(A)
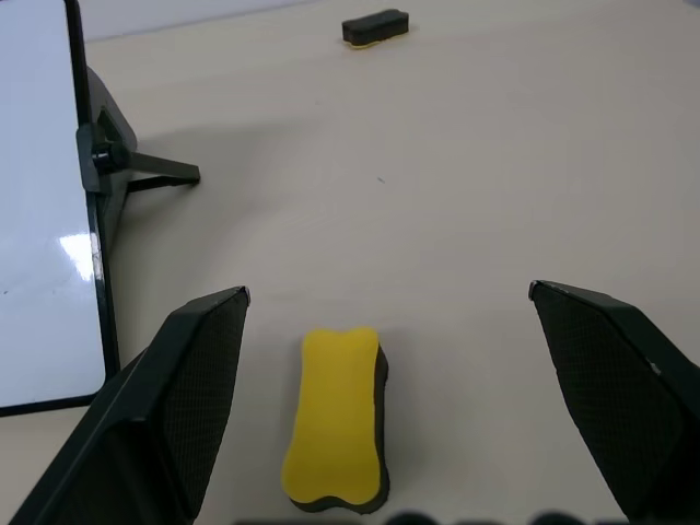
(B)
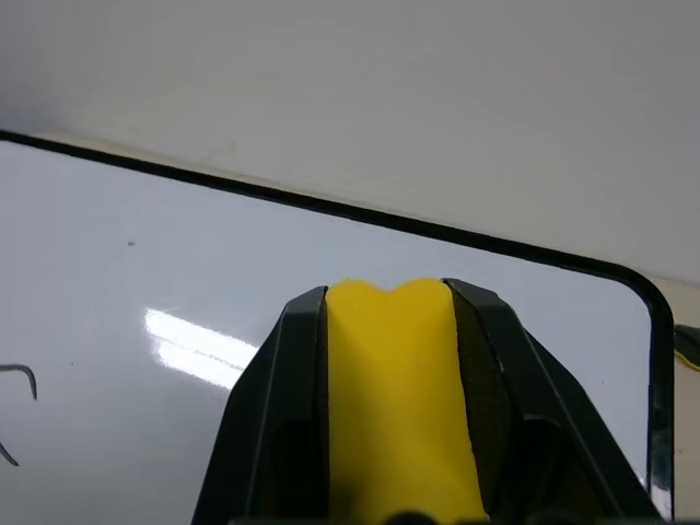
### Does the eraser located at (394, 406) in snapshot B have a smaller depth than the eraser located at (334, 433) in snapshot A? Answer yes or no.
yes

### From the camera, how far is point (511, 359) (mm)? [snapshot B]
69 mm

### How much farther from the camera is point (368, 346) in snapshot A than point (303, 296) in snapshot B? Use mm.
74 mm

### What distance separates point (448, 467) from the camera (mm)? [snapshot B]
77 mm

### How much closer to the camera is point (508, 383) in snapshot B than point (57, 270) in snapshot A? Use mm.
128 mm

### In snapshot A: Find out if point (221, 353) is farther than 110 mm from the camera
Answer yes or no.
no

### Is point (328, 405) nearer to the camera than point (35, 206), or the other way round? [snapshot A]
point (328, 405)

